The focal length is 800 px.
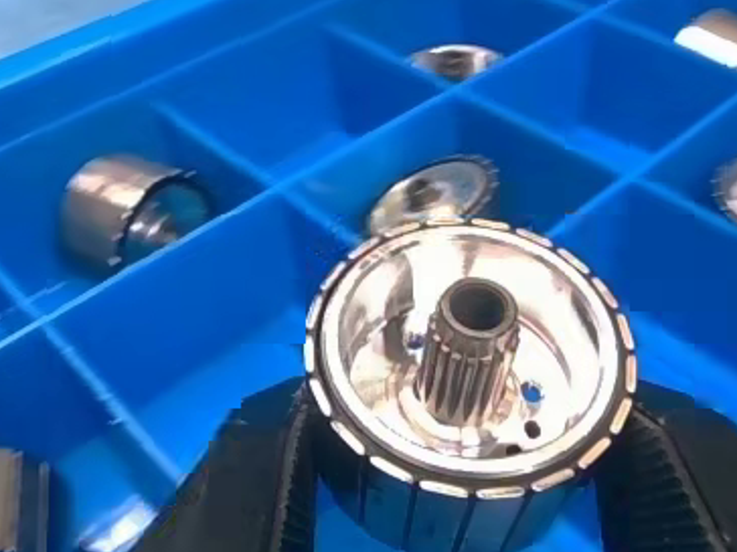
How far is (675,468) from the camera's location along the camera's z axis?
0.07m

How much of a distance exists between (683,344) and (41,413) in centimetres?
13.6

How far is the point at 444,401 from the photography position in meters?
0.09

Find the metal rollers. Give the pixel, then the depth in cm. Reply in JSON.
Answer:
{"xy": [470, 381], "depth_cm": 8.3}

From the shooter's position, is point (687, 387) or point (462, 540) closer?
point (462, 540)

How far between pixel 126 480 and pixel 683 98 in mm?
165

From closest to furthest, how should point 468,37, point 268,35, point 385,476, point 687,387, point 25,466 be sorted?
point 385,476 < point 25,466 < point 687,387 < point 268,35 < point 468,37

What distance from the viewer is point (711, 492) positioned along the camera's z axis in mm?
69

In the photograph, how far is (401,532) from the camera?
8.8cm

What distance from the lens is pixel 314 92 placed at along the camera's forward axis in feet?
0.74

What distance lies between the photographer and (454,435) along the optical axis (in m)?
0.09

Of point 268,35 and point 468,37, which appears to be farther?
point 468,37

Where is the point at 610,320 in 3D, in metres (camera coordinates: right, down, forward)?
(0.027, 0.005, 0.090)

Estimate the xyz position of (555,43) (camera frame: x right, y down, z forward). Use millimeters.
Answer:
(49, -61, 213)

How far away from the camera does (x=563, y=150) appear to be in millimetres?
181

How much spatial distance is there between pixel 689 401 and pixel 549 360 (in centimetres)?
1.5

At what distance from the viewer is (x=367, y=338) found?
3.66 inches

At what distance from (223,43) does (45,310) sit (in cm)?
7.8
